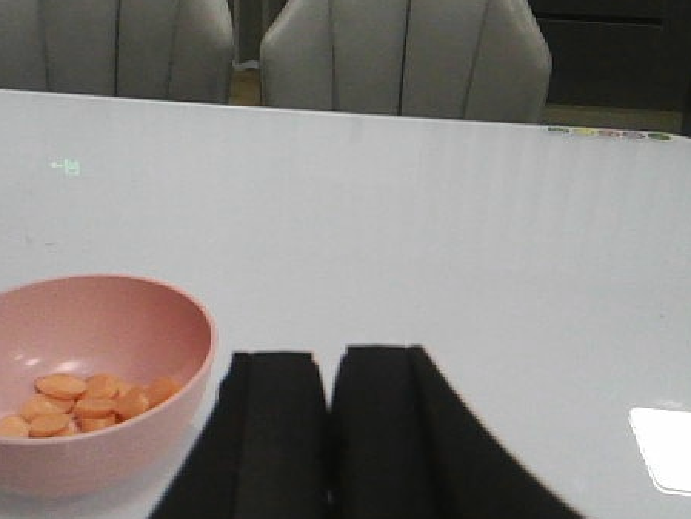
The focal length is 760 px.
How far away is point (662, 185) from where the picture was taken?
731 mm

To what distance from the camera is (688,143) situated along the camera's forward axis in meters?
0.843

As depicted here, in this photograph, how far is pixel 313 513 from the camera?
85mm

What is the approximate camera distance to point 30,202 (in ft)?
2.050

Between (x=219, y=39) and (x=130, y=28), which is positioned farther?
(x=130, y=28)

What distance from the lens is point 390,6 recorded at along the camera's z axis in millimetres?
1268

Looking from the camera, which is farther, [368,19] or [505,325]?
[368,19]

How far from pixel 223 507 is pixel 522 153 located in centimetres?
75.2

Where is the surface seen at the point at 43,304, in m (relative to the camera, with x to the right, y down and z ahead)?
(-0.159, 0.023, 0.397)

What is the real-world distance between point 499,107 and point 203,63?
49.4 cm

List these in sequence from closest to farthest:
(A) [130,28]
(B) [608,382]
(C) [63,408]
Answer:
(C) [63,408] → (B) [608,382] → (A) [130,28]

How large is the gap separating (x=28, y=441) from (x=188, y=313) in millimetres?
114

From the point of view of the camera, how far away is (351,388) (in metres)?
0.108

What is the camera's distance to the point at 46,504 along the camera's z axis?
1.124ft

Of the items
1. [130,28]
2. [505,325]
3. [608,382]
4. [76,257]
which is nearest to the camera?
[608,382]

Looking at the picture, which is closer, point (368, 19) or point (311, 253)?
point (311, 253)

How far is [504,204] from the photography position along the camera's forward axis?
2.217ft

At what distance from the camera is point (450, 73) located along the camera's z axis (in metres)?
1.259

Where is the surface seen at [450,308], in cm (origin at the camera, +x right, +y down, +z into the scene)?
(6.9, 3.2, 51.2)

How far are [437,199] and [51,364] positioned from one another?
0.380 metres

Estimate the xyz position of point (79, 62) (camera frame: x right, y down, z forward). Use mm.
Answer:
(-485, -358, 1342)

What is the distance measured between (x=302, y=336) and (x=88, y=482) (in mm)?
180

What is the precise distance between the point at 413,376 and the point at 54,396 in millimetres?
315
